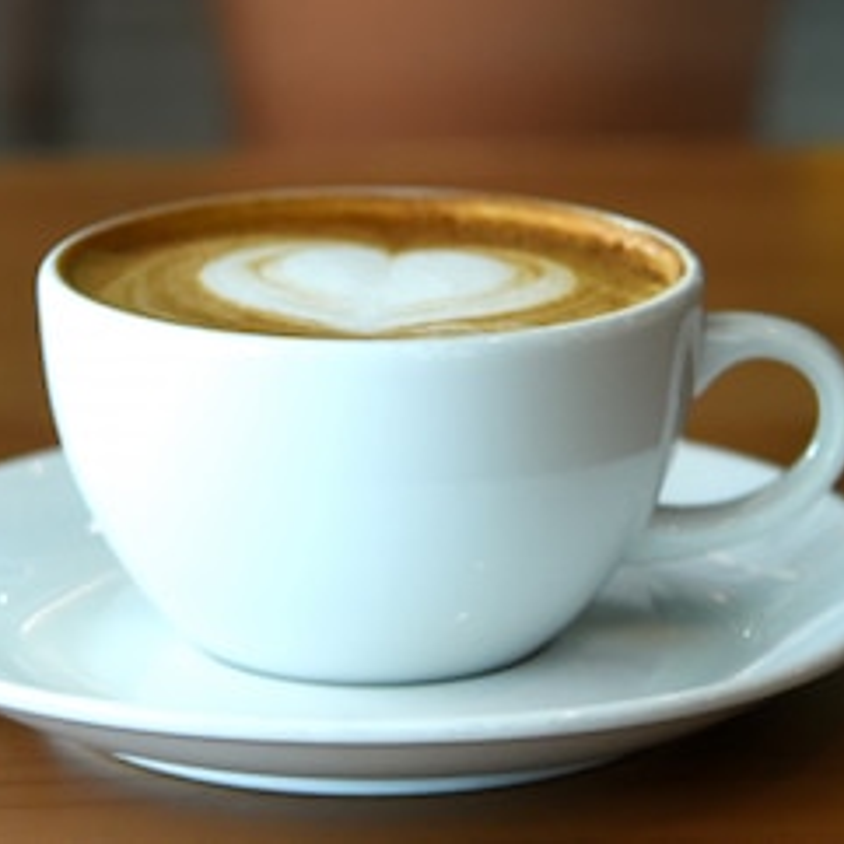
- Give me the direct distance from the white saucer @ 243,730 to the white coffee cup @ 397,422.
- Approximately 55 mm.
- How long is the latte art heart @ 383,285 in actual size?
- It measures roughly 61 mm.
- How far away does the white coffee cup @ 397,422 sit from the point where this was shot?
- Somewhere near 760 mm.
